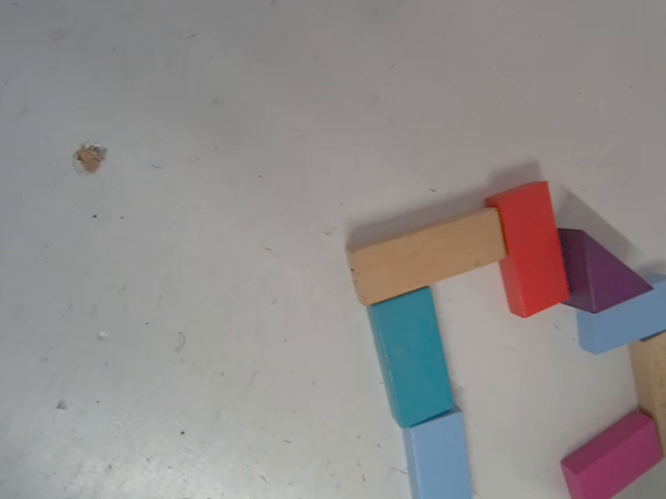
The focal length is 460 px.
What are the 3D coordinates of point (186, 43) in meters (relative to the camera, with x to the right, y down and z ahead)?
(-0.059, -0.080, 0.199)

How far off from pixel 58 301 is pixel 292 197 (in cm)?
10.2

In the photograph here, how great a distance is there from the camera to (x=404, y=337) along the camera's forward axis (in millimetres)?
221

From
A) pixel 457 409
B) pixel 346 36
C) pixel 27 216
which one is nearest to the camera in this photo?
pixel 27 216

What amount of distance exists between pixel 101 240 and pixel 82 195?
1.8 centimetres

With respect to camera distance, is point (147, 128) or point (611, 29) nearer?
point (147, 128)

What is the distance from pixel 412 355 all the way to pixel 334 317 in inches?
1.62

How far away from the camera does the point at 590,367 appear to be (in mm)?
266

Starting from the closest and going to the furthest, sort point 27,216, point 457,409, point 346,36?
point 27,216 → point 346,36 → point 457,409

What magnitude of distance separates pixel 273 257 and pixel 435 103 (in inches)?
4.22

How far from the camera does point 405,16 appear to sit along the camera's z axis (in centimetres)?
21.9

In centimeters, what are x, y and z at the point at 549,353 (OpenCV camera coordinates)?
(12.7, 5.6, 25.8)

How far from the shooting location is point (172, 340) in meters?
0.210

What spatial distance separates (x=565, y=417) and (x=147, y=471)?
22.6cm

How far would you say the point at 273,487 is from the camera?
8.97 inches

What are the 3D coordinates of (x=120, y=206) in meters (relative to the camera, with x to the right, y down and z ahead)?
(-0.085, -0.016, 0.200)

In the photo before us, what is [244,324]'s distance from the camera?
0.216m

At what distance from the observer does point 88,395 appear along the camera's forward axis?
8.06 inches

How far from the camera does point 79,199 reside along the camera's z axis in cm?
19.6

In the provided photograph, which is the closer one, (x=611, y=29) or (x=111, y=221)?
(x=111, y=221)

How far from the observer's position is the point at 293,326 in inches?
8.73

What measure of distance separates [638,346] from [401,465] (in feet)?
0.517
